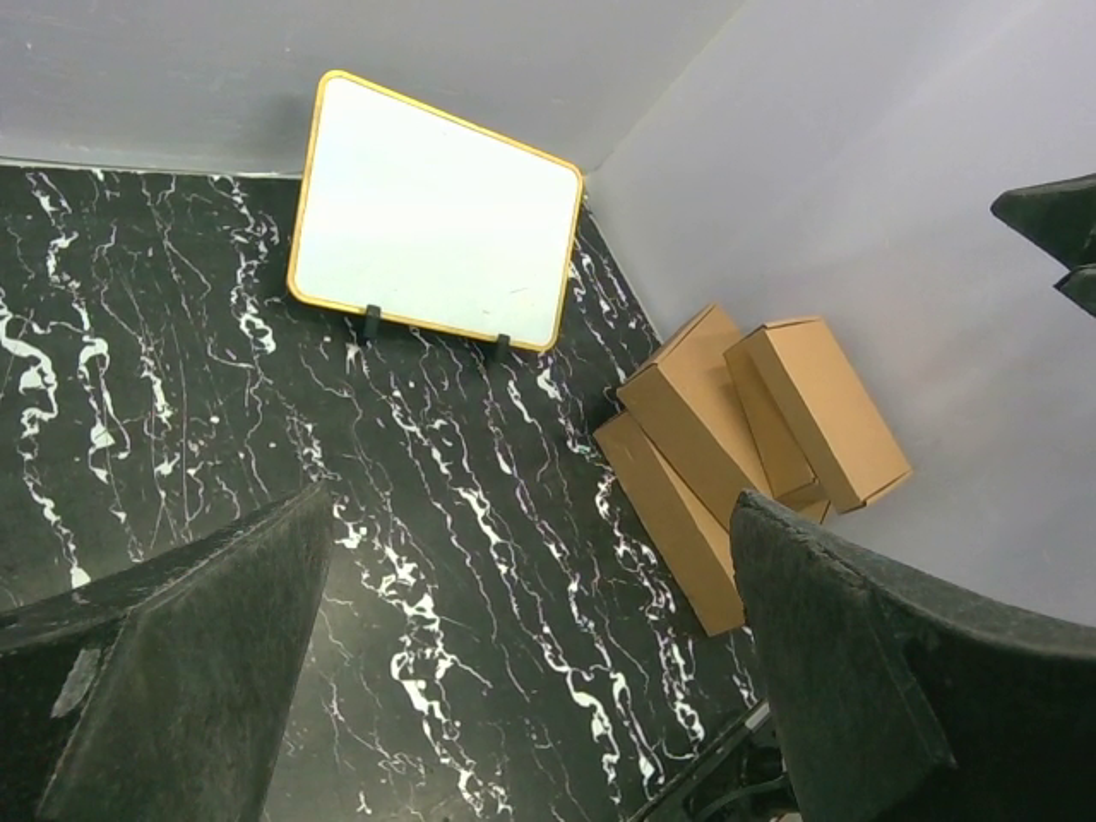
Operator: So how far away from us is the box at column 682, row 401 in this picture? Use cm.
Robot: 69cm
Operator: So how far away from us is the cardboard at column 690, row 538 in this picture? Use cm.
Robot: 72cm
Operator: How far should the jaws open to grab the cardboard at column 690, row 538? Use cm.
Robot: 7cm
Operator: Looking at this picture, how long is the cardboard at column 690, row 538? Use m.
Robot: 0.25m
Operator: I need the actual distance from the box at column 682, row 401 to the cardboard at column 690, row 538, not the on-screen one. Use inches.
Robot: 6in
